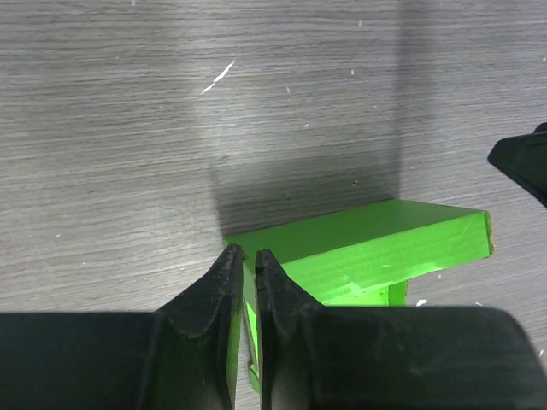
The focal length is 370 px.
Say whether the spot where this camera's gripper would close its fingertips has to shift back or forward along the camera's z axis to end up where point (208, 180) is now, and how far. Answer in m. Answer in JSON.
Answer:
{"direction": "forward", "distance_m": 0.072}

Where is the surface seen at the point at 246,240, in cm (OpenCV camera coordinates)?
(-1.7, 2.2, 22.3)

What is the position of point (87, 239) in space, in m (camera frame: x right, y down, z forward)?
(-0.109, 0.020, 0.209)

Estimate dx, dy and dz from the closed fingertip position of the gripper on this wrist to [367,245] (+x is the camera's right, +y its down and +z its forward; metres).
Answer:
(0.055, 0.000, 0.026)

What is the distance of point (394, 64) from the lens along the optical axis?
0.771 feet

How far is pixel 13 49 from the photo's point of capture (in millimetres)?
169

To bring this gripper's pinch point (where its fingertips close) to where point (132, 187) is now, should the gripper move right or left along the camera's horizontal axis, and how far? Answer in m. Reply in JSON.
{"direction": "left", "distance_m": 0.070}

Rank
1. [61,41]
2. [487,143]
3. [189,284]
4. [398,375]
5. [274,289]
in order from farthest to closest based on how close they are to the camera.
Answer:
1. [487,143]
2. [189,284]
3. [61,41]
4. [274,289]
5. [398,375]

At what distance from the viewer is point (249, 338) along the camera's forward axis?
26.9 centimetres

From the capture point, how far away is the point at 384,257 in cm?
17.7

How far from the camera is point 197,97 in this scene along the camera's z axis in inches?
8.01

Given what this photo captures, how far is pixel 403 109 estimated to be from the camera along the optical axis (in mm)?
247

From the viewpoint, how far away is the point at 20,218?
19.4cm

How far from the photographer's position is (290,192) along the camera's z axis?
0.789 feet

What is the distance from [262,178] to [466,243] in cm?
11.7

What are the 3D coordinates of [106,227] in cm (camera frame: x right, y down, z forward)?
(-9.8, 1.3, 21.0)

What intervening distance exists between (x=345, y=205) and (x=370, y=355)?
0.754 feet

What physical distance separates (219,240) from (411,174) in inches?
5.61

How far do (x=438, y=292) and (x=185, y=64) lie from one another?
0.27m

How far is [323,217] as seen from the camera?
9.75 inches

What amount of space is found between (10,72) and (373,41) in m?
0.20

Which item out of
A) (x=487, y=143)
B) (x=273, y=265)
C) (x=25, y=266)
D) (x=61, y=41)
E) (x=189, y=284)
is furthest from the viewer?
(x=487, y=143)

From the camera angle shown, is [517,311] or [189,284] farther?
[517,311]

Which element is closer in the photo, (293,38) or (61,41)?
(61,41)

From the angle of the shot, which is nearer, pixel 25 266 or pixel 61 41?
pixel 61 41

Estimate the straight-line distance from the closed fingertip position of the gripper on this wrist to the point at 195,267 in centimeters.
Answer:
9.9

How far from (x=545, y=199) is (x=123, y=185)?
0.21 metres
